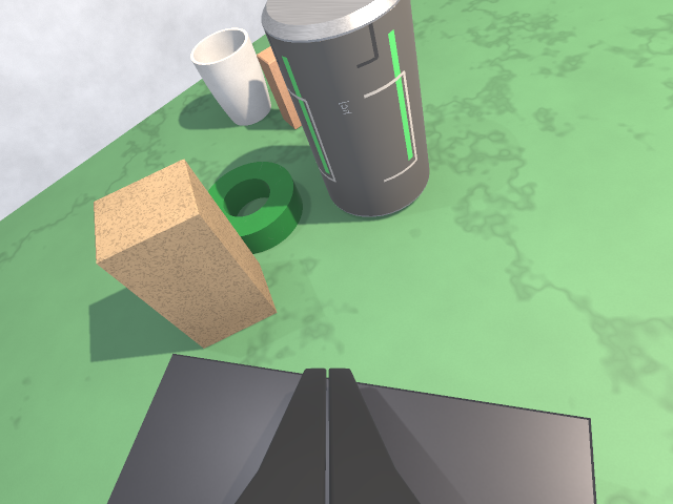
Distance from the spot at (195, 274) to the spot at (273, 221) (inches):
2.9
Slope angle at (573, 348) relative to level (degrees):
0
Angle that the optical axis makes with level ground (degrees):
52
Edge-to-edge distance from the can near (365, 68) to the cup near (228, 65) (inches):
3.5
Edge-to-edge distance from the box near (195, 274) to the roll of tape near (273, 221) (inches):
0.4
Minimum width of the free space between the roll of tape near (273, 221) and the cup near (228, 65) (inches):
2.6
